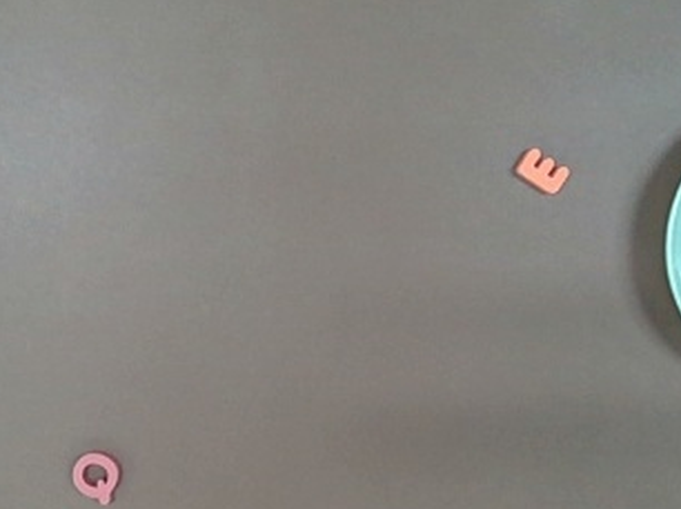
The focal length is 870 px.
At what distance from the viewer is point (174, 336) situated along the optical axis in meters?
0.601

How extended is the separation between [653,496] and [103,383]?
40.7cm

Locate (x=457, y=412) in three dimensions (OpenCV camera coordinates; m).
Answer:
(0.082, 0.114, 0.624)

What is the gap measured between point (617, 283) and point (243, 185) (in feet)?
0.892

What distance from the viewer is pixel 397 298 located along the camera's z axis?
615 millimetres

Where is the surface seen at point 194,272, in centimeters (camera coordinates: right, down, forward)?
(-10.3, 1.3, 60.0)

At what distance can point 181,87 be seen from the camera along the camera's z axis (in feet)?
1.942

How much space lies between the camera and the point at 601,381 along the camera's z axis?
63.3cm

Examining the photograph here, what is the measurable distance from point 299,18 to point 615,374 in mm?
335

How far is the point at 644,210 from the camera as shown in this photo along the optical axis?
2.065ft

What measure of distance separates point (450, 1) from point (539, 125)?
104 mm

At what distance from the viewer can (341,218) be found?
0.608m

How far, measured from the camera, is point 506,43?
2.012 feet

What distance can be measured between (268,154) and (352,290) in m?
0.111

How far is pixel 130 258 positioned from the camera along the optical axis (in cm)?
59.4

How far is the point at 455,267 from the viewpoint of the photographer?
2.028 feet

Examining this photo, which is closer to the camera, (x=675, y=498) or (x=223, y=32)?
(x=223, y=32)

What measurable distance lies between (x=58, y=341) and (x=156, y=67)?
0.202 metres

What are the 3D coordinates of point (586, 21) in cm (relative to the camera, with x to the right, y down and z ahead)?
(16.5, -15.8, 61.8)

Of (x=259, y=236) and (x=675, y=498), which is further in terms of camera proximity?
(x=675, y=498)
